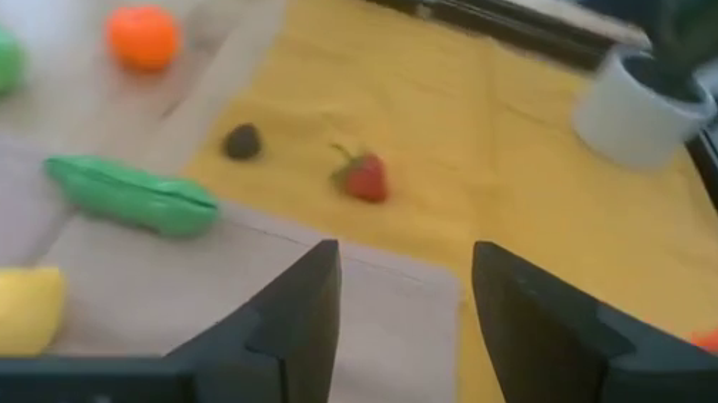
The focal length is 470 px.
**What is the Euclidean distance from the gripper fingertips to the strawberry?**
Approx. 0.206 m

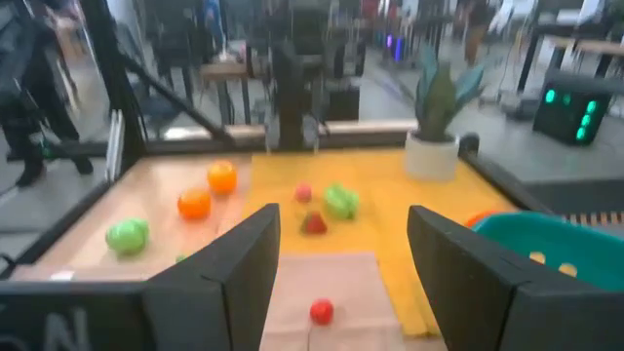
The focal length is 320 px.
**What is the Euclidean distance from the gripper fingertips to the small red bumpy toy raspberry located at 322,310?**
Approx. 0.249 m

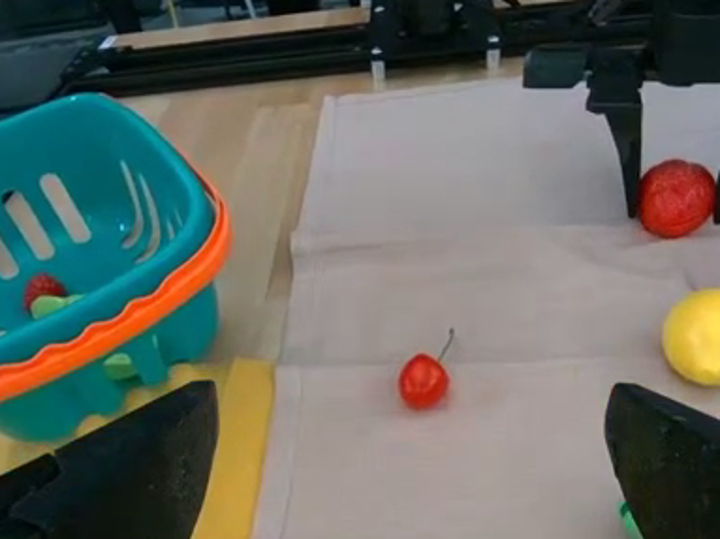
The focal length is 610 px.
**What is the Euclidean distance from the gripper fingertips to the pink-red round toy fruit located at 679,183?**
Approx. 0.305 m

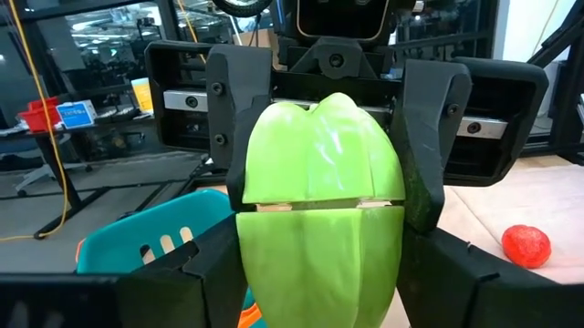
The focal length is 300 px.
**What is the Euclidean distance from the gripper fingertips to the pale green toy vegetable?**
Approx. 0.033 m

